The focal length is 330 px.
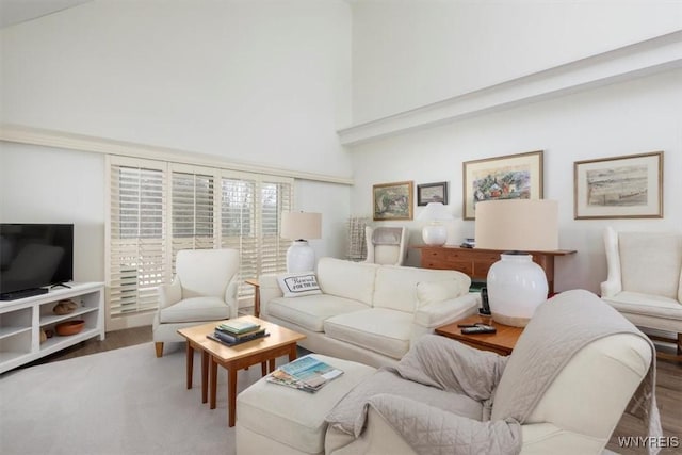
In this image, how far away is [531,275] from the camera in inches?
82.0

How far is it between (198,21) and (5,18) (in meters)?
3.03

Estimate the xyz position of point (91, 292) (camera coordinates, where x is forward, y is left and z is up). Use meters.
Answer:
(3.44, 2.62, -0.68)

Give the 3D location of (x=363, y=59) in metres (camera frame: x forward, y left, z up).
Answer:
(6.32, -0.44, 3.25)

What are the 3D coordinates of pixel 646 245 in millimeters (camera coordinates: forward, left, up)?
(3361, -3133, -186)

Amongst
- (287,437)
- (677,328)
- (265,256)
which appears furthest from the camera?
(265,256)

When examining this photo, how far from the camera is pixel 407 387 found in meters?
1.50

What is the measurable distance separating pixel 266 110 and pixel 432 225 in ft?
10.5

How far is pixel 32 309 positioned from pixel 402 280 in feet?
10.6

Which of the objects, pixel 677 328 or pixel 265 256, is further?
pixel 265 256

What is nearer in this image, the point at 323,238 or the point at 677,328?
the point at 677,328

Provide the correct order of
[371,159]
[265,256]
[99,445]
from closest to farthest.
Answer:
[99,445] → [265,256] → [371,159]

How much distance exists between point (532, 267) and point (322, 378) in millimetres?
1496

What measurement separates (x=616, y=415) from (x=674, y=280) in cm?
333

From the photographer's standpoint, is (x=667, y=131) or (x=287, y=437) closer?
(x=287, y=437)

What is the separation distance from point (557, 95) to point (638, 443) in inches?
150

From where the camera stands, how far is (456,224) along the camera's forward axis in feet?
16.9

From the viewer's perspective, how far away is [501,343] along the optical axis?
1.83 metres

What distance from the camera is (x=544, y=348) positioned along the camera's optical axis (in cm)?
110

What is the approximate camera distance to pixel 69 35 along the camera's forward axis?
11.7 feet

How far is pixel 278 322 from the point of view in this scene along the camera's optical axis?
332cm

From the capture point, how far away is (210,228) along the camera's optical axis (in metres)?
4.68

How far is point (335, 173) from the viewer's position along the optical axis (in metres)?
6.37
